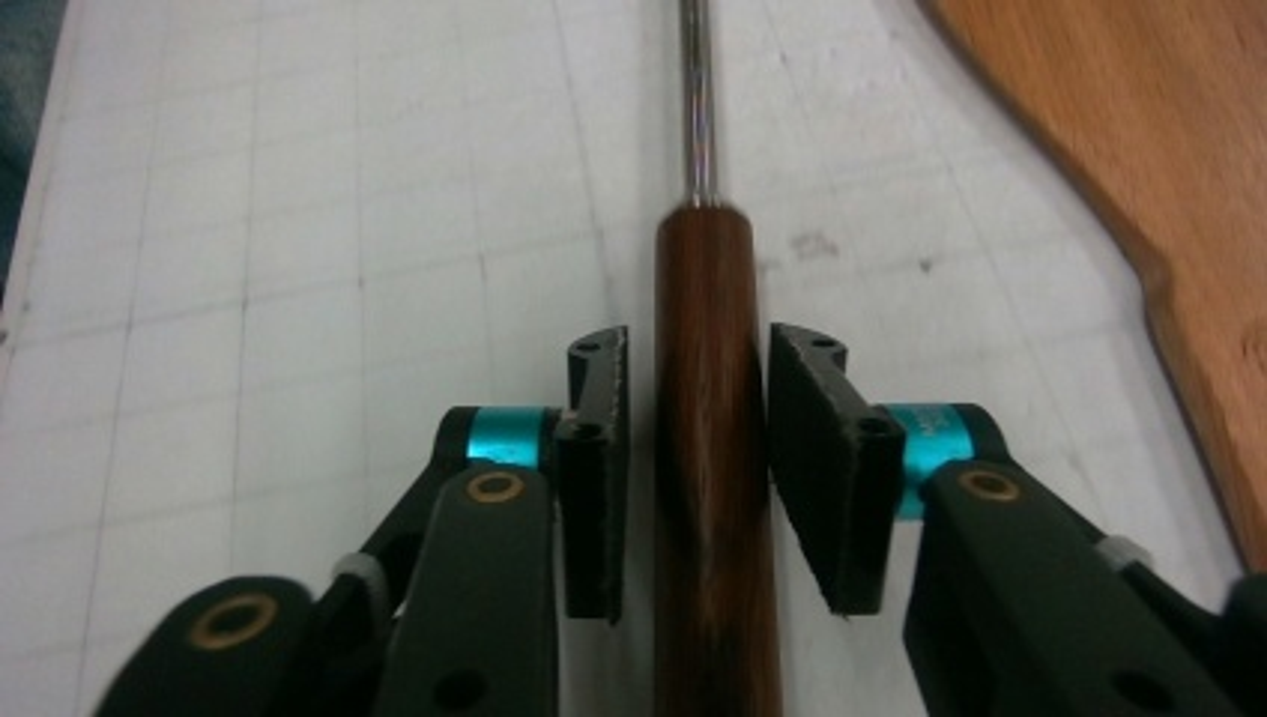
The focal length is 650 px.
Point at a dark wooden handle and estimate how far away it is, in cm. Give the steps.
Location: (715, 569)
Opposite edges: (658, 461), (763, 461)
Apparent span = 763 − 658 = 105 px
True span ≈ 1.4 cm
Depth = focal length × true span ÷ apparent span = 650 × 1.4 ÷ 105 = 8.7 cm
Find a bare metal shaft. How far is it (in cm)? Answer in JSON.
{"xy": [697, 49], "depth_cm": 14.3}
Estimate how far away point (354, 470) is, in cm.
11.4
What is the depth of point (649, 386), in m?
0.104
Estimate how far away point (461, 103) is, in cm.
14.4
